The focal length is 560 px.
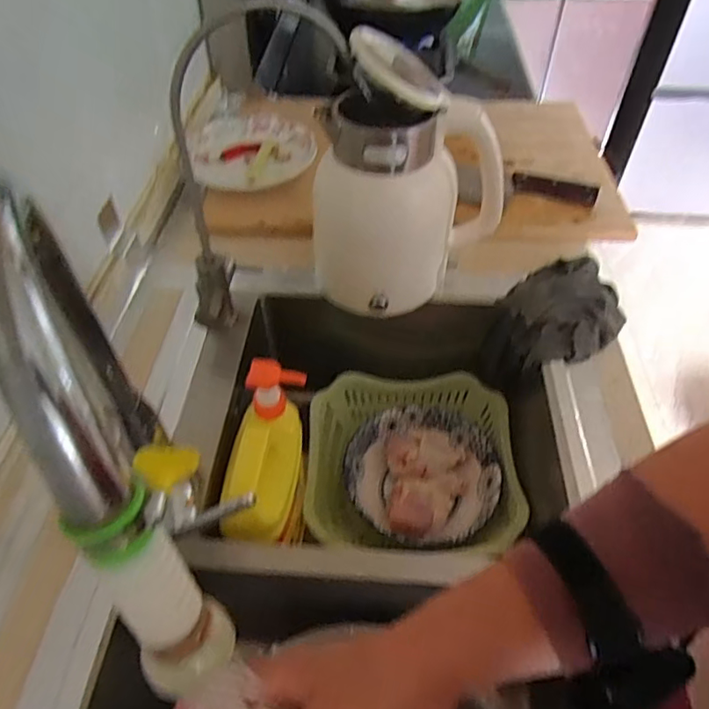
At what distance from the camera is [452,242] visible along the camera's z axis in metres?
0.669

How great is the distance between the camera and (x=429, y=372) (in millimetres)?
800

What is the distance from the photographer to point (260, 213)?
744 mm

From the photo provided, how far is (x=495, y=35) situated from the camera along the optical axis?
183.6 cm

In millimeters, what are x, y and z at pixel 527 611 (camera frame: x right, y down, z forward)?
(92, 136, 295)

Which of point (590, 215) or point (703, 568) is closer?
point (703, 568)

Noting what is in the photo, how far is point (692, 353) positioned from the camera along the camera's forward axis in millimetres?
1810

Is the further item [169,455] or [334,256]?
[334,256]

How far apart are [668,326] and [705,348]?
0.132m

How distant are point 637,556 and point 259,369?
1.148 feet

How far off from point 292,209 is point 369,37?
23.6 cm

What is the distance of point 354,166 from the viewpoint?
22.22 inches

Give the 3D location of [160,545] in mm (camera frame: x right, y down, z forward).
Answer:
(-78, 76, 222)

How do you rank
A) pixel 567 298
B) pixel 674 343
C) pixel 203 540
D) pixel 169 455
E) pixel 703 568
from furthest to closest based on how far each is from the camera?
1. pixel 674 343
2. pixel 567 298
3. pixel 203 540
4. pixel 703 568
5. pixel 169 455

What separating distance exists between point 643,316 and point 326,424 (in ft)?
5.004

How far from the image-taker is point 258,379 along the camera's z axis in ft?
1.722

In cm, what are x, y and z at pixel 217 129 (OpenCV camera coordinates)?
(-21.2, -34.8, 86.9)

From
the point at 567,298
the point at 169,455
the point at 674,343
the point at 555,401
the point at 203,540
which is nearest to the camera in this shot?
the point at 169,455

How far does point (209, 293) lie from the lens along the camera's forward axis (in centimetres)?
60.5

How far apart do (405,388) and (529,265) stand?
0.768 feet

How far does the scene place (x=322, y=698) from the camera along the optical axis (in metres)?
0.291

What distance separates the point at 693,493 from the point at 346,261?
0.423 metres

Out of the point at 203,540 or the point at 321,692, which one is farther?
the point at 203,540
